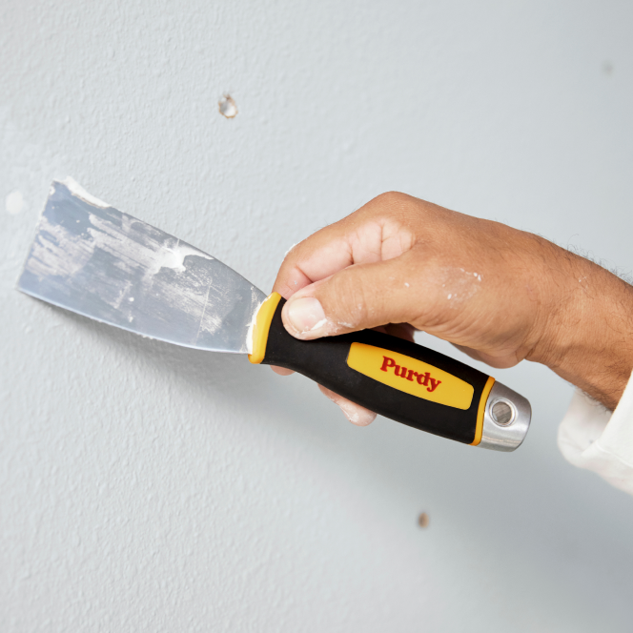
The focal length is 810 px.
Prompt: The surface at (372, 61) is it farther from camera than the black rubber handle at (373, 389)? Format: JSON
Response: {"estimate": true}

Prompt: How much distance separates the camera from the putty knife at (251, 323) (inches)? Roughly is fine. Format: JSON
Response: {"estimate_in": 12}

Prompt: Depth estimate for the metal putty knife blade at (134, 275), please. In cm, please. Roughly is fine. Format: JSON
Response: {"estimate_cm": 30}

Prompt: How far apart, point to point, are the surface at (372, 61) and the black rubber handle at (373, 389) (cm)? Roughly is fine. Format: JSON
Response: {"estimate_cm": 18}

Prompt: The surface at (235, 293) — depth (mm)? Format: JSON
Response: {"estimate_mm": 315}

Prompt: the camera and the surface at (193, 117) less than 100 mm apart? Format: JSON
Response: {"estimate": false}

